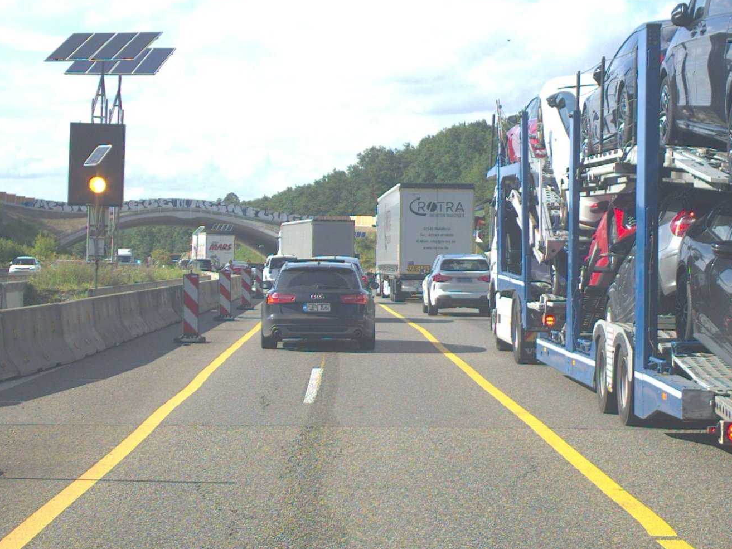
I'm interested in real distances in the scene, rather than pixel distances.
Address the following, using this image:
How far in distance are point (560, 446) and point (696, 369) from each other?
125cm

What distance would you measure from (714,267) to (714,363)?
0.78 m

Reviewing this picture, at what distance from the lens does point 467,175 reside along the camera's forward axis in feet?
211

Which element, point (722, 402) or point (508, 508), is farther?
point (722, 402)

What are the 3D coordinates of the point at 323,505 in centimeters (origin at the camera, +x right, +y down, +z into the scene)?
(-26, 140, 1163)

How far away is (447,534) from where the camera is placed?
34.4 feet

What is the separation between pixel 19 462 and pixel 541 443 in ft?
14.7

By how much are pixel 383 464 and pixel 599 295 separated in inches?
284

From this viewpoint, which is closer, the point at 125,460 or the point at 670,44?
the point at 125,460

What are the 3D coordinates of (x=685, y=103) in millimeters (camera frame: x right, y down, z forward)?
(2644, -1407, 15819)

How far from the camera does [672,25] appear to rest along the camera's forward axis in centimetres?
1565

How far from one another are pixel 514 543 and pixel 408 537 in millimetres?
581

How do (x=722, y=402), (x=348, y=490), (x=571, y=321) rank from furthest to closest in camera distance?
(x=571, y=321) → (x=722, y=402) → (x=348, y=490)

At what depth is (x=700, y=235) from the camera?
1726cm

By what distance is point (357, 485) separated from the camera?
1269 cm

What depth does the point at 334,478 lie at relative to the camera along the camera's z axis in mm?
13192

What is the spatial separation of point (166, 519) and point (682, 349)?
6.18 m

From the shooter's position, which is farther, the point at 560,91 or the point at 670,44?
the point at 560,91

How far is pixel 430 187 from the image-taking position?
2540 inches

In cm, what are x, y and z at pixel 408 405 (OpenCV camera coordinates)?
(43, 132, 1941)

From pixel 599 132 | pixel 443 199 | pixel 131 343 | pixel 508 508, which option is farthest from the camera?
pixel 443 199

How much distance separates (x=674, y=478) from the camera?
13.2m

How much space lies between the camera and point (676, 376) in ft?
50.8
